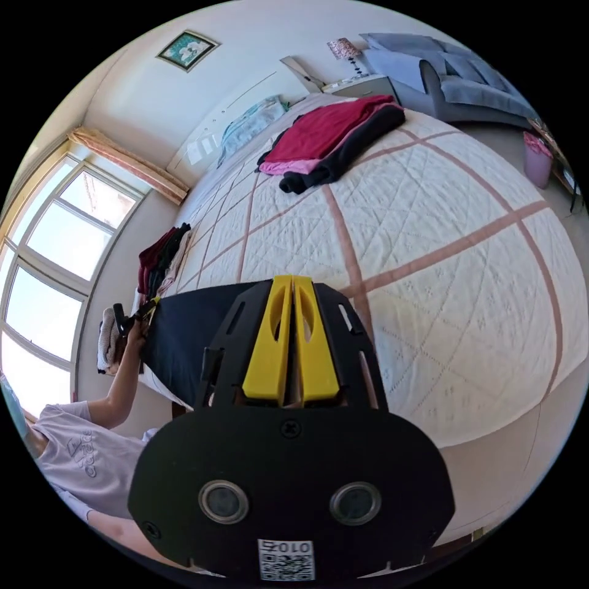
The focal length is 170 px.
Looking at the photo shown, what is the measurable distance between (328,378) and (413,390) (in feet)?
0.251

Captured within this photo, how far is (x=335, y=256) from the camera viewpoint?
0.159 metres

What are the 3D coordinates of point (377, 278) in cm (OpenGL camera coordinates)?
(6.6, 1.7, -12.6)

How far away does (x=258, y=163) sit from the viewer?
38.2 centimetres

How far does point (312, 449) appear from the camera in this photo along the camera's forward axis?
0.039 meters

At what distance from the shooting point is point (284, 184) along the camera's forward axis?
25.2cm

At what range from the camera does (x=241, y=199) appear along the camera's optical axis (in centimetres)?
39.8

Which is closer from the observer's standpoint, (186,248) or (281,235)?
(281,235)

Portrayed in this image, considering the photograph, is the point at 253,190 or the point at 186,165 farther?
the point at 186,165

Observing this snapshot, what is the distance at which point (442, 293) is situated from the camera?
0.299 ft

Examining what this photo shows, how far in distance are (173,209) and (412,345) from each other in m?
2.250

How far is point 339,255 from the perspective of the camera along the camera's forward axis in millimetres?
157

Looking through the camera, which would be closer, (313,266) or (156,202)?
(313,266)

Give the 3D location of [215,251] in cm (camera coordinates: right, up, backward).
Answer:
(-18.1, 11.0, -36.0)

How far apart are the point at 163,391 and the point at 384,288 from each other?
26.74 inches

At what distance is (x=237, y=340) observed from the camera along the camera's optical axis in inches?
2.96

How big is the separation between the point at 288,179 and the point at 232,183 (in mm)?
450

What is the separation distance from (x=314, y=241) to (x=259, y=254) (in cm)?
9.4

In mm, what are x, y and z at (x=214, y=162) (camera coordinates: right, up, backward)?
(-853, 1454, -1353)

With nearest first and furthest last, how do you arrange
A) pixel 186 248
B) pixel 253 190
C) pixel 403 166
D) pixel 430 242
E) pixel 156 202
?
pixel 430 242, pixel 403 166, pixel 253 190, pixel 186 248, pixel 156 202

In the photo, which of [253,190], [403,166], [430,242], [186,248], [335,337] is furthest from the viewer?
[186,248]

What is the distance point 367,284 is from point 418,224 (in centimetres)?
7.1

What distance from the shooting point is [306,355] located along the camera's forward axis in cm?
7.1
